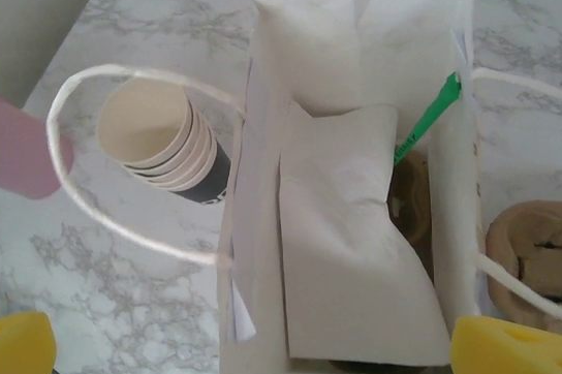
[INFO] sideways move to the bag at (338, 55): Right by 53 mm
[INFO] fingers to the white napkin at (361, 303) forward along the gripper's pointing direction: 140 mm
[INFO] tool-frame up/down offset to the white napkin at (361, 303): Down by 115 mm
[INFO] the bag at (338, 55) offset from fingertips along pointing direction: 196 mm
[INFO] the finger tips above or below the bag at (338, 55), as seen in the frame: Below
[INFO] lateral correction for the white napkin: Right by 71 mm
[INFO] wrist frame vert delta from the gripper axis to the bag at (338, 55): Up by 35 mm
